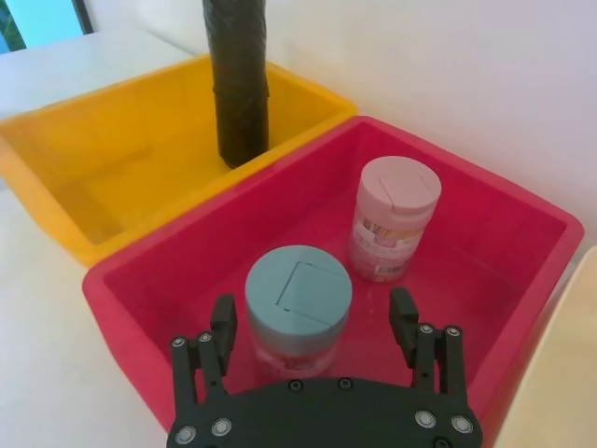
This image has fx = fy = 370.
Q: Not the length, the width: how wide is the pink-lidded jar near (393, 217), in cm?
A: 4.5 centimetres.
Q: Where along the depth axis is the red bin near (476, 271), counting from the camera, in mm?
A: 272 millimetres.
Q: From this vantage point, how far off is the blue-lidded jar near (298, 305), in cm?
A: 16.0 centimetres.
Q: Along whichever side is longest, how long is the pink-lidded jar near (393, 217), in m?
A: 0.085 metres.
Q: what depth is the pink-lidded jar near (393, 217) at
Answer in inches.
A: 8.4 inches.
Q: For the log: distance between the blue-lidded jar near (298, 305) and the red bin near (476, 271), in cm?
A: 17.4 centimetres.
